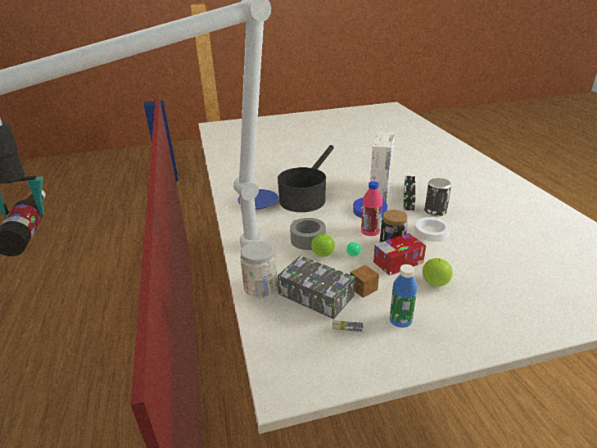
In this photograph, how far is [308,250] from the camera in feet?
4.23

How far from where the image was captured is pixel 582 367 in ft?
5.98

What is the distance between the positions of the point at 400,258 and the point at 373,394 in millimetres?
412

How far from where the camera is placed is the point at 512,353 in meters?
0.93

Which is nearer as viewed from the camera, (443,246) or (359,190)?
(443,246)

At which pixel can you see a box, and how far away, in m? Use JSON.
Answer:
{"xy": [316, 286], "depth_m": 1.044}

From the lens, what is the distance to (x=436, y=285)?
1.11 m

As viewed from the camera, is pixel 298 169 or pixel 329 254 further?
pixel 298 169

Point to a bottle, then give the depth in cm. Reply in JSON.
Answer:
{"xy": [372, 210], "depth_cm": 129.6}

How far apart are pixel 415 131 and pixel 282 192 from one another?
0.97m

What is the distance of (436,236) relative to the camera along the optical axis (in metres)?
1.30

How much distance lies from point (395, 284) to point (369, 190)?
0.40 meters

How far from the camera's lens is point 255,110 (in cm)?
110.6

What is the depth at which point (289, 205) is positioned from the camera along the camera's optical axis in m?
1.48

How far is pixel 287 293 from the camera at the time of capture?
109.6 centimetres

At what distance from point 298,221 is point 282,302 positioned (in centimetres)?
32.3

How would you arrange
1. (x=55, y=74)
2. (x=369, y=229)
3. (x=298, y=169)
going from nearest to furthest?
1. (x=55, y=74)
2. (x=369, y=229)
3. (x=298, y=169)

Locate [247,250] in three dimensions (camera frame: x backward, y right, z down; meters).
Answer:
(-1.083, -0.127, 0.066)

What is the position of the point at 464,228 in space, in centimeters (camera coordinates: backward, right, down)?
(-136.4, 52.6, 1.6)
